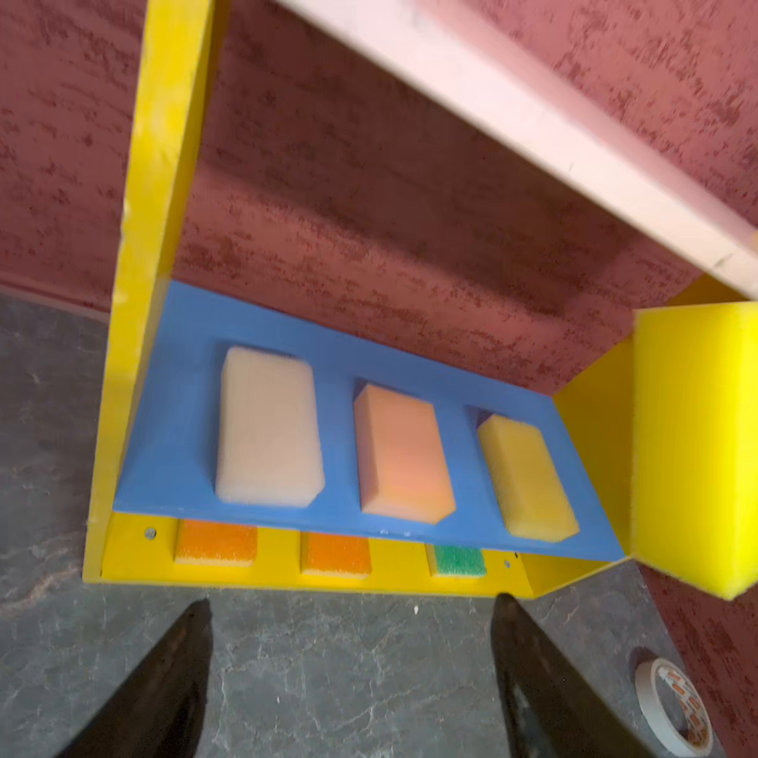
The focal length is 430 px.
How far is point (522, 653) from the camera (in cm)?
7.7
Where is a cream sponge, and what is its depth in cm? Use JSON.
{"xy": [267, 427], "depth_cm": 30.5}
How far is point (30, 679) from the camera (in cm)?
29.9
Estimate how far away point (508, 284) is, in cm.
55.1
